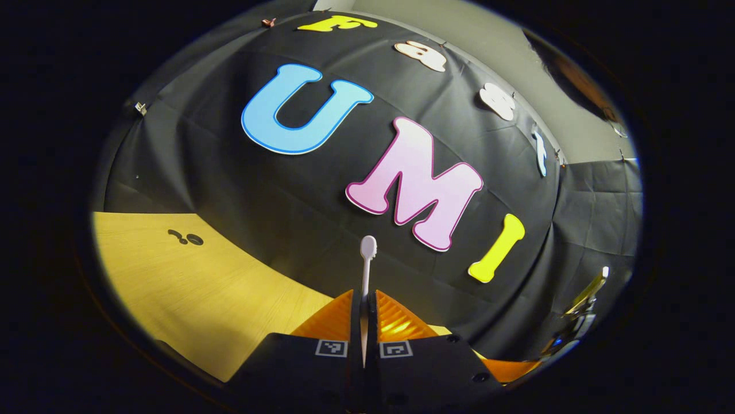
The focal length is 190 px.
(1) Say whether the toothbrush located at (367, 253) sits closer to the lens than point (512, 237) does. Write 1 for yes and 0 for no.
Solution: 1
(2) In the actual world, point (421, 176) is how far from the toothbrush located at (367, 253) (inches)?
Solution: Roughly 14 inches in a straight line.
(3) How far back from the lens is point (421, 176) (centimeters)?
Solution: That's 46 centimeters.
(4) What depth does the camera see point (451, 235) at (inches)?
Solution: I'd say 19 inches.
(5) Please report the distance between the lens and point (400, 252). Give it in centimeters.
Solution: The camera is 48 centimeters from point (400, 252).
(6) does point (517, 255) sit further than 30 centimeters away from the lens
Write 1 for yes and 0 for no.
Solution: 1
